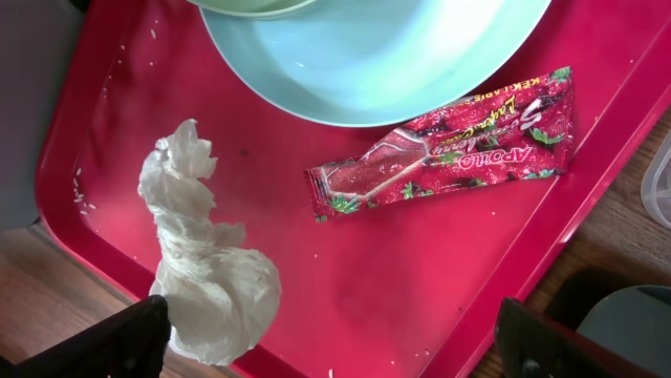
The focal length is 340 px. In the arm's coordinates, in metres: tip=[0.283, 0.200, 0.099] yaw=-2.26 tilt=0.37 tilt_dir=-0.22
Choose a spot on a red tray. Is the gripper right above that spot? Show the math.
Red tray: at (402, 272)
Spot straight below the gripper: (365, 229)
Offset right in the image ~ 0.022 m
Offset up in the image ~ -0.025 m
Image right, in the arm's axes = (cos(yaw), sin(yaw)) = (cos(-2.26), sin(-2.26)) = (-0.636, -0.772)
Image up, in the arm's axes = (-sin(yaw), cos(yaw)) = (0.772, -0.636)
Move = offset right * image right + offset up * image up = 0.022 * (-0.636, -0.772) + (-0.025) * (0.772, -0.636) = (-0.033, -0.001) m
Target = tip + move = (0.283, 0.200) + (-0.033, -0.001) = (0.250, 0.199) m
Distance to move = sqrt((-0.033)**2 + (-0.001)**2) = 0.033 m
Lined up (within 0.02 m)? 0.033 >= 0.02, so no
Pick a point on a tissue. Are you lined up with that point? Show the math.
Tissue: at (217, 278)
Spot straight below the gripper: (365, 229)
Offset right in the image ~ -0.040 m
Offset up in the image ~ 0.003 m
Image right, in the arm's axes = (cos(yaw), sin(yaw)) = (cos(-2.26), sin(-2.26)) = (-0.636, -0.772)
Image up, in the arm's axes = (-sin(yaw), cos(yaw)) = (0.772, -0.636)
Move = offset right * image right + offset up * image up = -0.040 * (-0.636, -0.772) + 0.003 * (0.772, -0.636) = (0.028, 0.029) m
Target = tip + move = (0.283, 0.200) + (0.028, 0.029) = (0.311, 0.229) m
Distance to move = sqrt(0.028**2 + 0.029**2) = 0.040 m
Lined up (within 0.02 m)? 0.040 >= 0.02, so no
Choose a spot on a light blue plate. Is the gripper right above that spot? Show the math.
Light blue plate: at (360, 63)
Spot straight below the gripper: (365, 229)
Offset right in the image ~ -0.004 m
Offset up in the image ~ 0.094 m
Image right, in the arm's axes = (cos(yaw), sin(yaw)) = (cos(-2.26), sin(-2.26)) = (-0.636, -0.772)
Image up, in the arm's axes = (-sin(yaw), cos(yaw)) = (0.772, -0.636)
Move = offset right * image right + offset up * image up = -0.004 * (-0.636, -0.772) + 0.094 * (0.772, -0.636) = (0.075, -0.057) m
Target = tip + move = (0.283, 0.200) + (0.075, -0.057) = (0.358, 0.143) m
Distance to move = sqrt(0.075**2 + (-0.057)**2) = 0.094 m
Lined up (within 0.02 m)? 0.094 >= 0.02, so no
